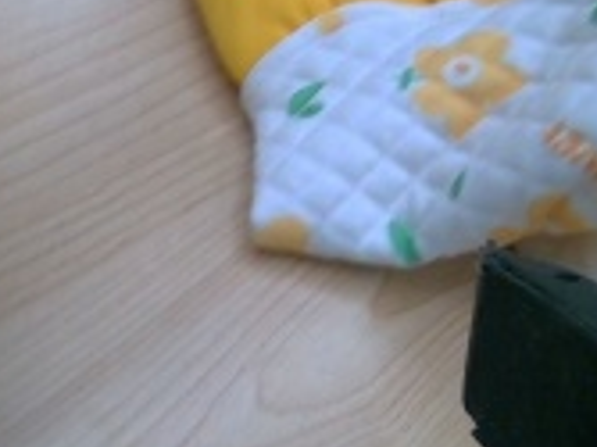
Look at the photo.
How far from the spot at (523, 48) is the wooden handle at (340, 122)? can't see any wooden handle
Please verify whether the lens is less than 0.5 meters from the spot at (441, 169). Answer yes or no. yes
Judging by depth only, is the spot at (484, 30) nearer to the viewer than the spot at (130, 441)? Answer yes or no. no
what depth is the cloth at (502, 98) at roughly 0.208 meters
